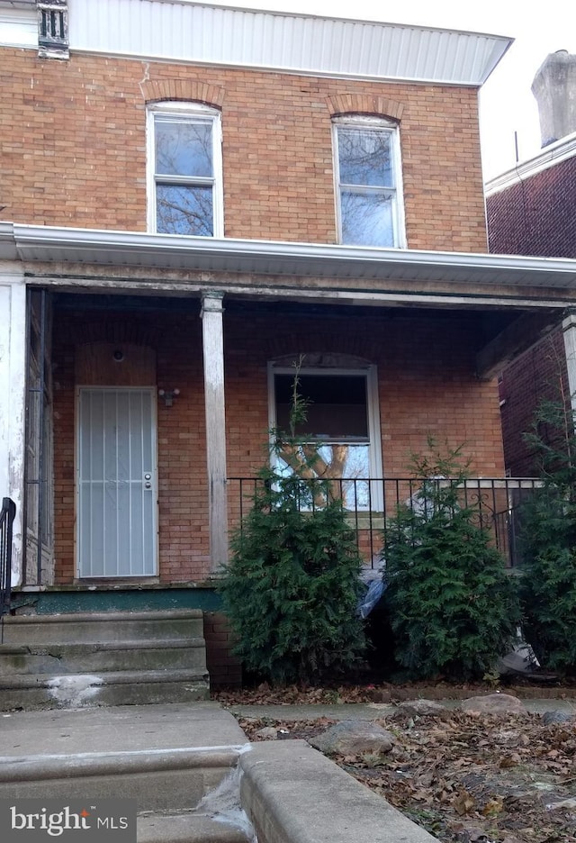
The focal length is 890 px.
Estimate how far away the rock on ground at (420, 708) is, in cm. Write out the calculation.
Edge pixels: (397, 708), (447, 708)
Actual size ~ 29.3 cm
Apparent size = 447 - 397 = 50 px
Depth = focal length * actual size / apparent size = 890 * 29.3 / 50 = 521.5 cm
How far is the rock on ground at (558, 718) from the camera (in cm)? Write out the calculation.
Edge pixels: (541, 718), (575, 717)
Actual size ~ 19.8 cm
Apparent size = sqrt((575 - 541)**2 + (718 - 717)**2) = 34 px
Depth = focal length * actual size / apparent size = 890 * 19.8 / 34 = 518.3 cm
